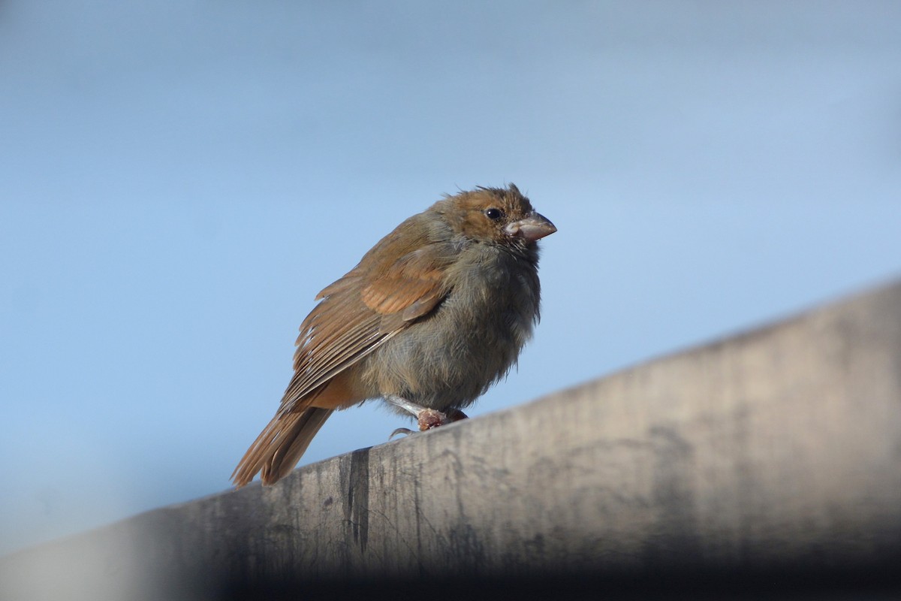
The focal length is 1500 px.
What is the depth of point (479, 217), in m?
0.407
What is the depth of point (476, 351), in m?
0.367
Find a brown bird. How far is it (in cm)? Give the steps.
Location: (413, 321)
Opposite edges: (231, 478), (542, 216)
Span in the image = √((542 − 231)² + (478 − 216)²) = 407 px
Physical span ≈ 10.2 cm
Distance from the camera = focal length × physical span / span in the image = 1500 × 10.2 / 407 = 37.6 cm
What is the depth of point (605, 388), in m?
0.200
